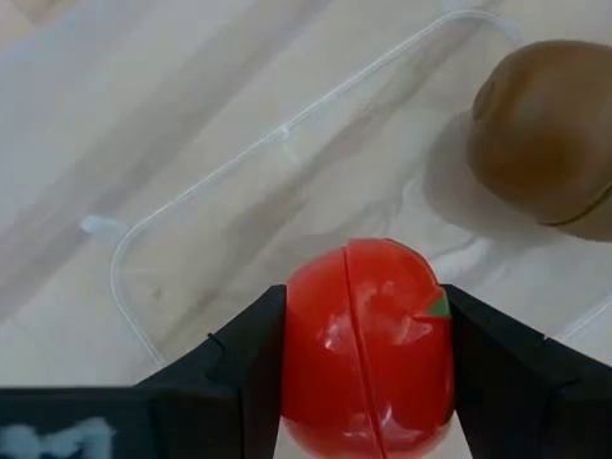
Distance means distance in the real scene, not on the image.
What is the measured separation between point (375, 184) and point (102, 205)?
0.095 m

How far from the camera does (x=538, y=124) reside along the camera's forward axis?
10.4cm

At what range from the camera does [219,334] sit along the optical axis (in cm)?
7.6

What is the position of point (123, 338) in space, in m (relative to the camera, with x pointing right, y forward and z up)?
(-0.062, 0.141, -0.037)

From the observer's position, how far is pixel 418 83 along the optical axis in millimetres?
147

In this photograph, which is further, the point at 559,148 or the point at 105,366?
the point at 105,366

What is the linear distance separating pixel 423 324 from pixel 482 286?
7.0 centimetres

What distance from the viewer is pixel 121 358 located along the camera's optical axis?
5.55 inches

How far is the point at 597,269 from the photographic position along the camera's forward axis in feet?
0.466

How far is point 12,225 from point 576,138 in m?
0.177

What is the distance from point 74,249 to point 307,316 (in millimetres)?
99

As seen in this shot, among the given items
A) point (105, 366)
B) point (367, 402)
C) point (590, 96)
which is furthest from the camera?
point (105, 366)

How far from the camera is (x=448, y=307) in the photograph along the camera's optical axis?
90 millimetres

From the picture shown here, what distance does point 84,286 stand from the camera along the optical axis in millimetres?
143

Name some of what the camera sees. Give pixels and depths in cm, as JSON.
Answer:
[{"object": "brown kiwi", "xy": [596, 140], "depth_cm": 10.0}, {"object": "small tomato", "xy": [366, 344], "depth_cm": 8.0}]

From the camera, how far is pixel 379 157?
0.145 meters

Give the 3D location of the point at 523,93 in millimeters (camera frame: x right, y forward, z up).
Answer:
(57, 105, 36)
